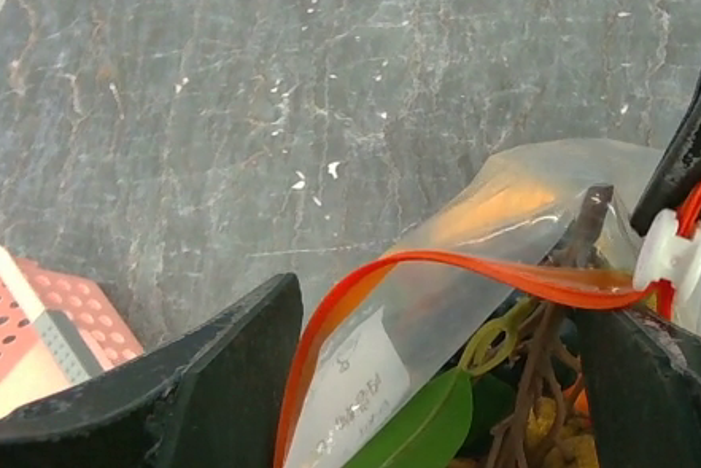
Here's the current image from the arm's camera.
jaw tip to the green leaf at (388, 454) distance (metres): 0.039
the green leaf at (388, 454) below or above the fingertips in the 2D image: below
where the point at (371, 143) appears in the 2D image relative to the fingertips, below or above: above
